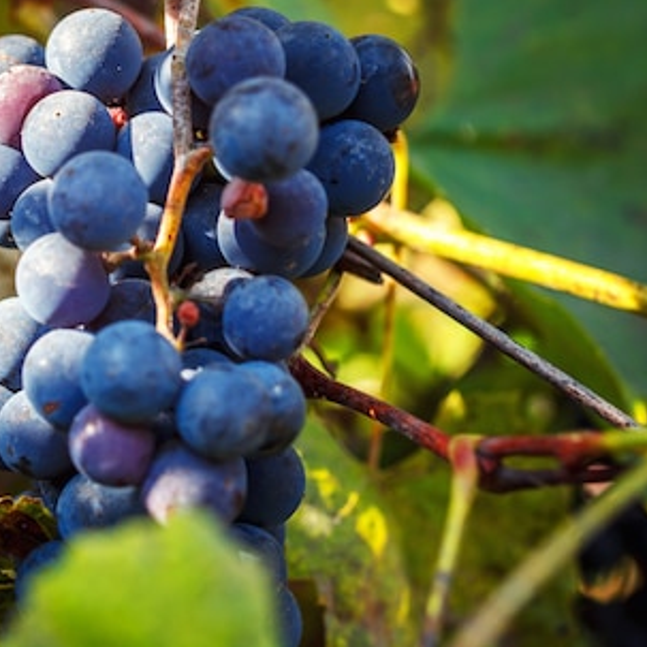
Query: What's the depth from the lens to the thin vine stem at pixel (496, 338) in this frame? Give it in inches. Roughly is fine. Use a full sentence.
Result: The range from the camera to the thin vine stem at pixel (496, 338) is 12 inches.
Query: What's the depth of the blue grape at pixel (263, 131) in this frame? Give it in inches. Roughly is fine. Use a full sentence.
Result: The range from the camera to the blue grape at pixel (263, 131) is 11 inches.
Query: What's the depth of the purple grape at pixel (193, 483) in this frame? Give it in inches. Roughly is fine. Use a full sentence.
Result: The range from the camera to the purple grape at pixel (193, 483) is 10 inches.
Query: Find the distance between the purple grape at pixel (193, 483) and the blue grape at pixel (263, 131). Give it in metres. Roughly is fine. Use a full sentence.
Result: The straight-line distance between the purple grape at pixel (193, 483) and the blue grape at pixel (263, 131) is 0.05 metres.
